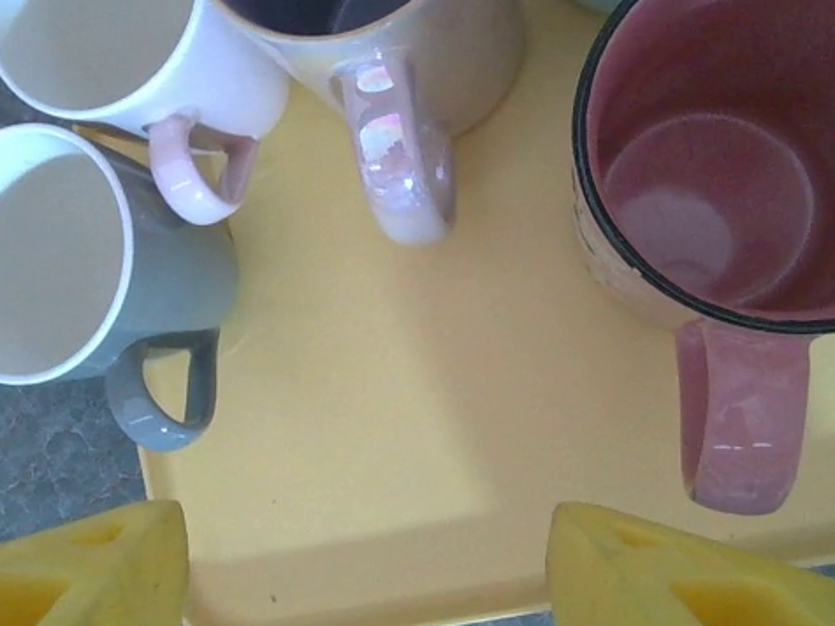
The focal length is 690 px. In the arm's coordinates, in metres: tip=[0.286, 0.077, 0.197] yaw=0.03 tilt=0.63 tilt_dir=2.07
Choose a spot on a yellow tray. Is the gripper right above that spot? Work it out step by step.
Yellow tray: pixel (421, 396)
Going straight down, the gripper lands at: (518, 412)
Gap right in the picture ~ -0.038 m
Gap up in the picture ~ 0.005 m
Picture right, in the arm's axes = (cos(yaw), sin(yaw)) = (cos(0.03), sin(0.03)) = (1.000, 0.030)
Picture up, in the arm's axes = (-sin(yaw), cos(yaw)) = (-0.030, 1.000)
Move = gap right * picture right + gap up * picture up = -0.038 * (1.000, 0.030) + 0.005 * (-0.030, 1.000) = (-0.038, 0.004) m
Goal = tip + move = (0.286, 0.077) + (-0.038, 0.004) = (0.248, 0.081) m
Length of the move = sqrt((-0.038)**2 + 0.004**2) = 0.038 m
Lined up (within 0.02 m)? 0.038 >= 0.02, so no
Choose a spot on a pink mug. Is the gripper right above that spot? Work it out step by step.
Pink mug: pixel (749, 104)
Going straight down, the gripper lands at: (518, 412)
Gap right in the picture ~ 0.082 m
Gap up in the picture ~ 0.107 m
Picture right, in the arm's axes = (cos(yaw), sin(yaw)) = (cos(0.03), sin(0.03)) = (1.000, 0.030)
Picture up, in the arm's axes = (-sin(yaw), cos(yaw)) = (-0.030, 1.000)
Move = gap right * picture right + gap up * picture up = 0.082 * (1.000, 0.030) + 0.107 * (-0.030, 1.000) = (0.079, 0.109) m
Goal = tip + move = (0.286, 0.077) + (0.079, 0.109) = (0.365, 0.186) m
Length of the move = sqrt(0.079**2 + 0.109**2) = 0.135 m
Lined up (within 0.02 m)? 0.135 >= 0.02, so no
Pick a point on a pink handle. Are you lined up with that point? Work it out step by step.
Pink handle: pixel (744, 378)
Going straight down, the gripper lands at: (518, 412)
Gap right in the picture ~ 0.061 m
Gap up in the picture ~ 0.018 m
Picture right, in the arm's axes = (cos(yaw), sin(yaw)) = (cos(0.03), sin(0.03)) = (1.000, 0.030)
Picture up, in the arm's axes = (-sin(yaw), cos(yaw)) = (-0.030, 1.000)
Move = gap right * picture right + gap up * picture up = 0.061 * (1.000, 0.030) + 0.018 * (-0.030, 1.000) = (0.060, 0.020) m
Goal = tip + move = (0.286, 0.077) + (0.060, 0.020) = (0.346, 0.097) m
Length of the move = sqrt(0.060**2 + 0.020**2) = 0.063 m
Lined up (within 0.02 m)? 0.063 >= 0.02, so no
